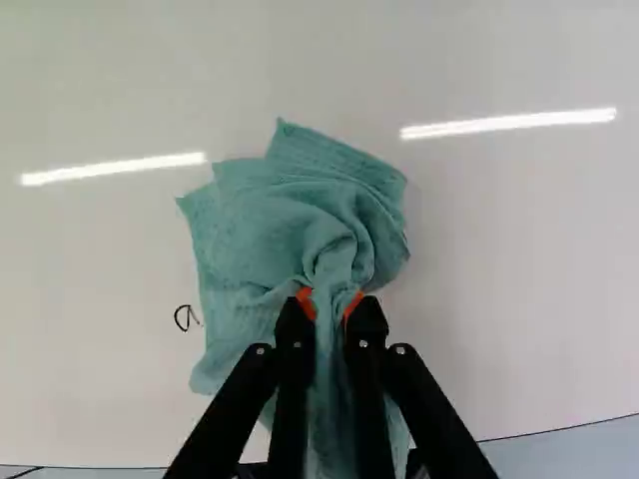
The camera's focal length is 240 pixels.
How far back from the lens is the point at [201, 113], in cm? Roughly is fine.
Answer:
21cm
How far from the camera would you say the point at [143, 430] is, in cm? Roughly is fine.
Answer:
22cm
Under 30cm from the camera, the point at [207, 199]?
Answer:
yes
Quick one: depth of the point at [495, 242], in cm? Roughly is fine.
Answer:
20cm
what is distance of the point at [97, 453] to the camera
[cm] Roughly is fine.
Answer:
22cm
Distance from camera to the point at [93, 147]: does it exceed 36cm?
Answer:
no
